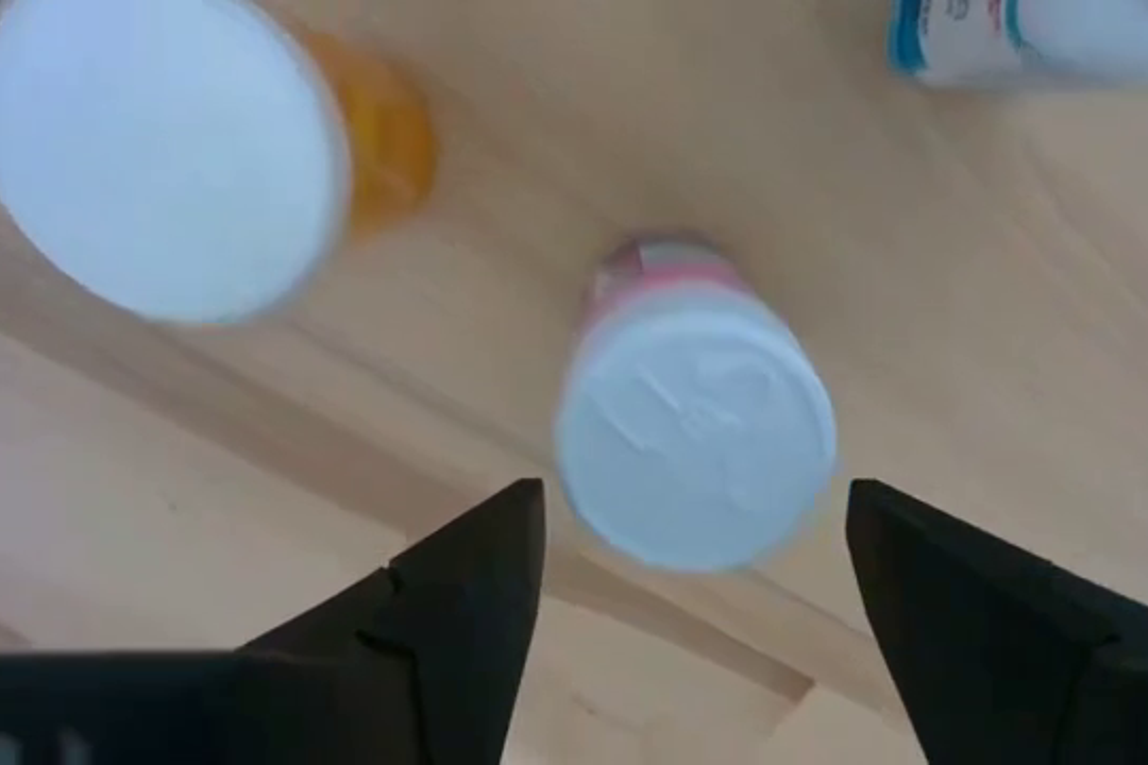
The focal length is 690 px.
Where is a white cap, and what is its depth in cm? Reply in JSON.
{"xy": [694, 460], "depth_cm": 9.3}
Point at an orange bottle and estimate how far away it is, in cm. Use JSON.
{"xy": [198, 147], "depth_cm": 8.8}
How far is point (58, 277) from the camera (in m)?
0.20
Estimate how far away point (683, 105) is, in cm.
15.0
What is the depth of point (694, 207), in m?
0.16
